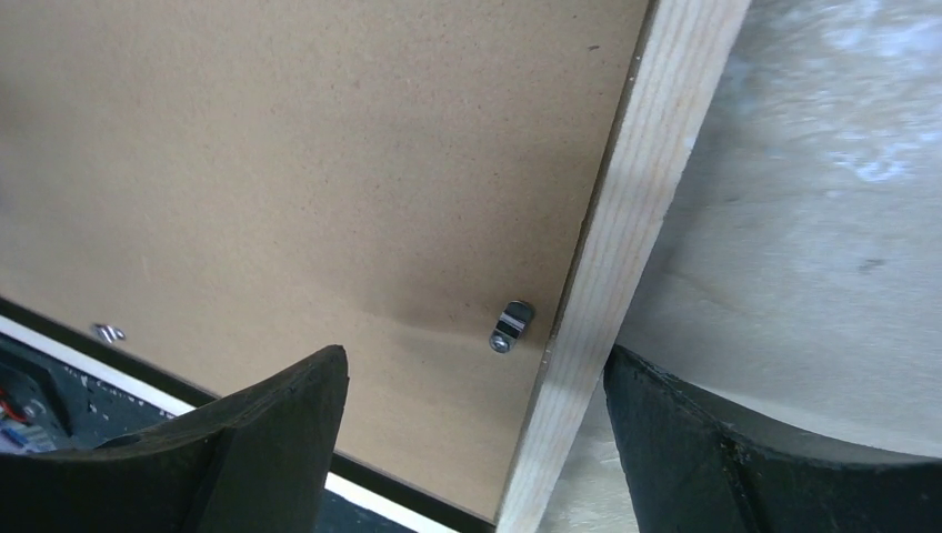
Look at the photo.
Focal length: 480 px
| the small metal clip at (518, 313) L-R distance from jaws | Right: 13 mm. |
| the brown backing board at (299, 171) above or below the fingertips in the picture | Above. |
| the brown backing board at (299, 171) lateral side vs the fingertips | Left. |
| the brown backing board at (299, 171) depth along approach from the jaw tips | 47 mm. |
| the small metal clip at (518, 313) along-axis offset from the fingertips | 9 mm. |
